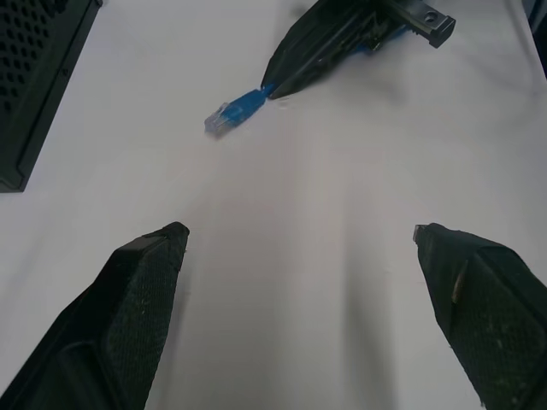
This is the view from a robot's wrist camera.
Prompt: Which of pixel (x=417, y=114) and pixel (x=215, y=208) is the camera farther from? Tell me briefly.
Response: Pixel (x=417, y=114) sits farther back.

Prompt: For pixel (x=155, y=273) and pixel (x=345, y=225), whose distance to the camera is larger? Tell me briefly.
Response: Pixel (x=345, y=225) is further away.

Prompt: Compare the depth of pixel (x=59, y=210) and pixel (x=544, y=317). Which is farther? Tell me briefly.
Response: Pixel (x=59, y=210), I'd say.

Prompt: Does pixel (x=527, y=351) sit beyond the 0.09 m mark from the camera?
Response: no

Prompt: If you stretched a string from pixel (x=215, y=208) straight to pixel (x=544, y=317), how long would it be? Tell me briefly.
Response: Around 0.135 m.

Prompt: Now find how far pixel (x=417, y=114) is from pixel (x=345, y=225). Tell me briefly.
Response: About 0.089 m.

Prompt: Pixel (x=527, y=351) to pixel (x=59, y=210), how far? Tell me briefly.
Response: Roughly 0.190 m in a straight line.

